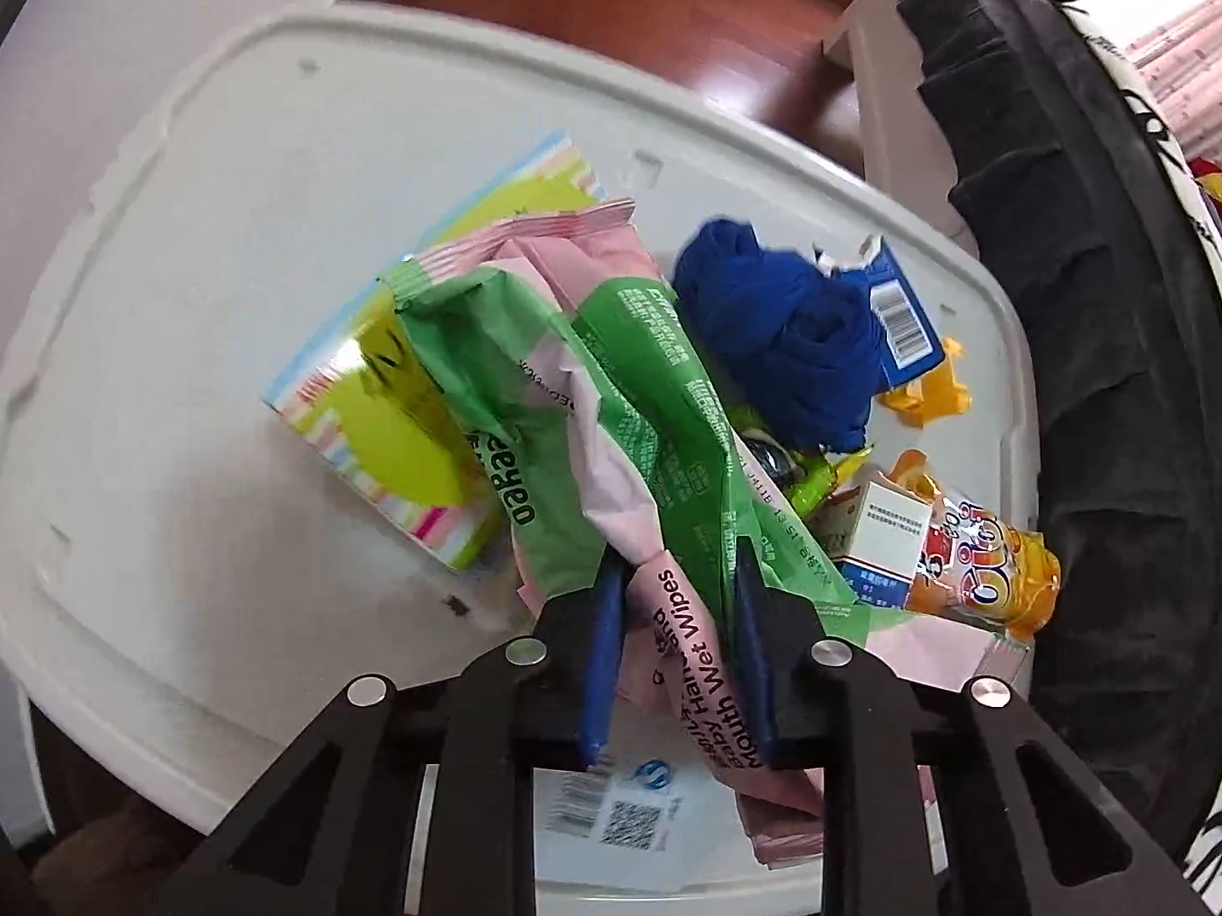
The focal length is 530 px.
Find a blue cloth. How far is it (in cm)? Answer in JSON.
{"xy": [794, 335], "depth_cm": 18.8}
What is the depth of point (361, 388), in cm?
12.8
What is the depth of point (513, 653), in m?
0.076
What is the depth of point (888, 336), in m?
0.225
